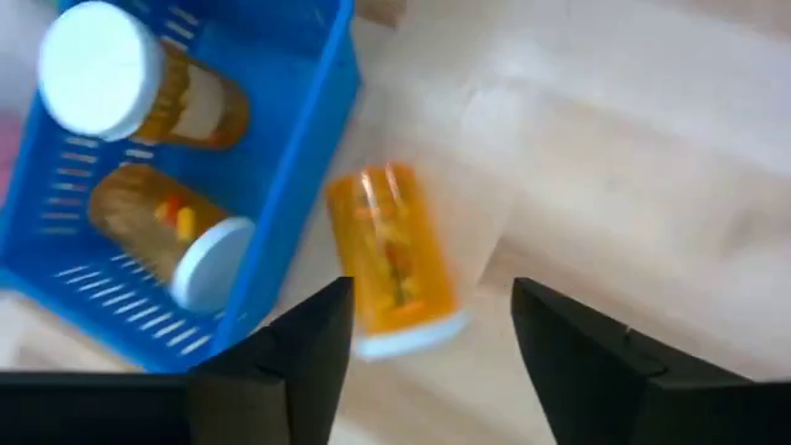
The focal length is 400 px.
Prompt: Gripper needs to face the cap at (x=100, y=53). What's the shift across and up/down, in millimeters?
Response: Left: 112 millimetres, up: 63 millimetres.

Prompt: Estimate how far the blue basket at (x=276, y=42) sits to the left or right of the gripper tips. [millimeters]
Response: Left: 68 millimetres.

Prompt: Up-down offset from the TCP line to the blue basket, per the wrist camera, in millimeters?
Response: Up: 70 millimetres.

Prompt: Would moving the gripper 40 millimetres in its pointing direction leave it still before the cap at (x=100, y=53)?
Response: Yep.

